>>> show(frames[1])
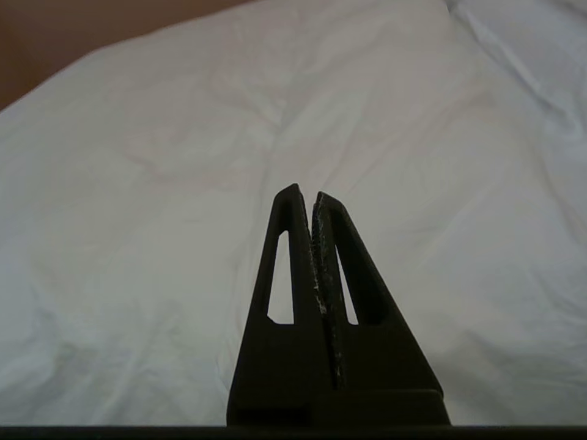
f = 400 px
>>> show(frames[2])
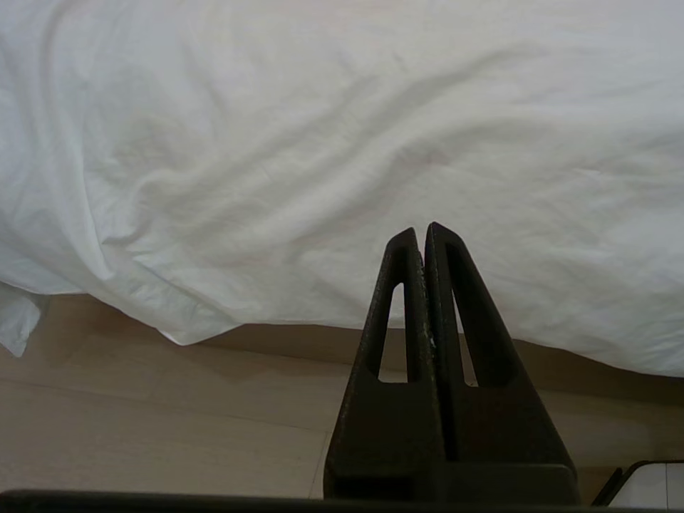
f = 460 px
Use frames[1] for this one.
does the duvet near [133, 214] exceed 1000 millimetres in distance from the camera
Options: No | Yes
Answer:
No
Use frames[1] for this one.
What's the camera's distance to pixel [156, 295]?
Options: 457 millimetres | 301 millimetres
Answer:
457 millimetres
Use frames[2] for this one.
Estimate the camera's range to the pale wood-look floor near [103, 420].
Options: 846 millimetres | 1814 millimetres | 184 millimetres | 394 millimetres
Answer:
846 millimetres
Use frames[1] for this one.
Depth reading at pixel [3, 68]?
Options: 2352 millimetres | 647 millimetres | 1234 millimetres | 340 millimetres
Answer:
2352 millimetres
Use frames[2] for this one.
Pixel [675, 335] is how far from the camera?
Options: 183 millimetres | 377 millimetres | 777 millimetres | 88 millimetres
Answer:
377 millimetres
